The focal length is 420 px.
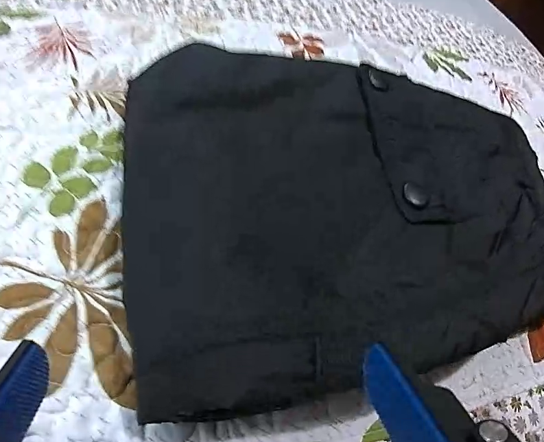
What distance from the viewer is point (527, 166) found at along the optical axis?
0.930 ft

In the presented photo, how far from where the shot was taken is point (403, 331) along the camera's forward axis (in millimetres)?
183

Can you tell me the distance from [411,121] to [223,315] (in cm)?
18.2

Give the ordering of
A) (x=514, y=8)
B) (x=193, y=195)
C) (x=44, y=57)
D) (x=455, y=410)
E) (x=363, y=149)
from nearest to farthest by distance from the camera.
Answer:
(x=455, y=410)
(x=193, y=195)
(x=363, y=149)
(x=44, y=57)
(x=514, y=8)

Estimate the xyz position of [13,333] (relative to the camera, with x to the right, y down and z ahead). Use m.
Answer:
(-0.130, 0.058, 0.180)

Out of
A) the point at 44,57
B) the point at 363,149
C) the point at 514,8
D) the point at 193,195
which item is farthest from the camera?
the point at 514,8

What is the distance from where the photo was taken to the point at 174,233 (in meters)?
0.177

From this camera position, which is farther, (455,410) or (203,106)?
(203,106)

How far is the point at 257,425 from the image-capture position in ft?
0.645

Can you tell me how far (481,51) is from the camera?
61.5 cm

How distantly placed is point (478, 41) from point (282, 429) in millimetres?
719

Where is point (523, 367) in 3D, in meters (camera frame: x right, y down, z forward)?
(0.197, 0.106, 0.266)

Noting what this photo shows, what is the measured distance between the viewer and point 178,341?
0.509 feet

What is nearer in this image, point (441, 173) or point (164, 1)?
point (441, 173)

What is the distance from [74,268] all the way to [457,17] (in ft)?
2.618

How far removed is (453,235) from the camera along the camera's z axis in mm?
228

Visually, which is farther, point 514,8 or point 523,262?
point 514,8

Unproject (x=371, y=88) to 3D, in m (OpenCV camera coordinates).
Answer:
(0.068, -0.087, 0.265)

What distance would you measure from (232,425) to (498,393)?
190mm

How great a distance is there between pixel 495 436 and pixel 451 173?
0.679 feet

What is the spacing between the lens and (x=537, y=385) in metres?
0.260

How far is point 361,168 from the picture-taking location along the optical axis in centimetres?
23.2
